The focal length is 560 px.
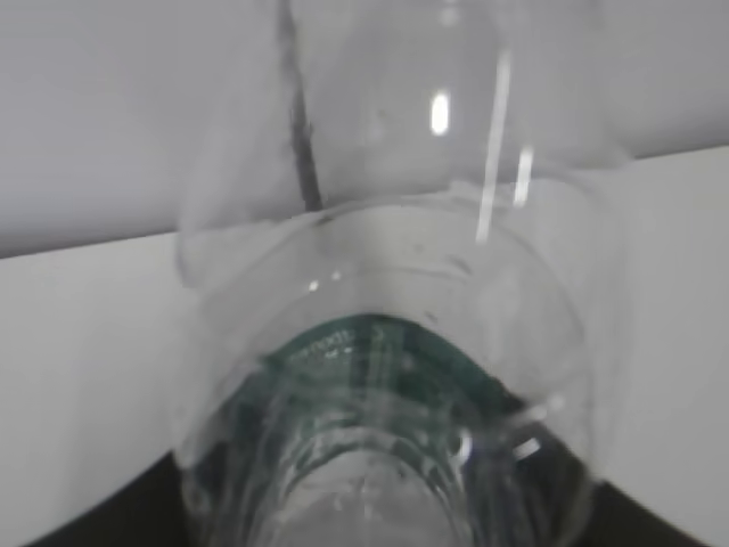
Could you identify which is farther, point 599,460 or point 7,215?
point 7,215

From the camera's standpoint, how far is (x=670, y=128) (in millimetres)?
287

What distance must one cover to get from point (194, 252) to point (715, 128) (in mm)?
271

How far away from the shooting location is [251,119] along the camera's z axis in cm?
23.4

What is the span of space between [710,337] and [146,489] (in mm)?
218

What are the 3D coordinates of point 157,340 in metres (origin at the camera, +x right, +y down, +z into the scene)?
(-0.085, 0.035, 0.231)

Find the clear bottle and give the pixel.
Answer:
(387,286)

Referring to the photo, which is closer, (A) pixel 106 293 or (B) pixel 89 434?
(B) pixel 89 434

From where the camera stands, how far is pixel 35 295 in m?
0.249

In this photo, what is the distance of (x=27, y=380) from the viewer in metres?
0.225

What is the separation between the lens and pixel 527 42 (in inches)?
8.89

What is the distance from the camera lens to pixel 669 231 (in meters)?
0.251

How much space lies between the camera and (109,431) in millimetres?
211

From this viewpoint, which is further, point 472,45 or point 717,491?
point 472,45

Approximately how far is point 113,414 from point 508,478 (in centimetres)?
17.3

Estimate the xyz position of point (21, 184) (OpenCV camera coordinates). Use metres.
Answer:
(-0.147, -0.030, 0.242)

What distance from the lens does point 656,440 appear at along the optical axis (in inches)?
7.81

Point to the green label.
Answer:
(376,348)

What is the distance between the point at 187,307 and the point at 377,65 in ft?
0.418
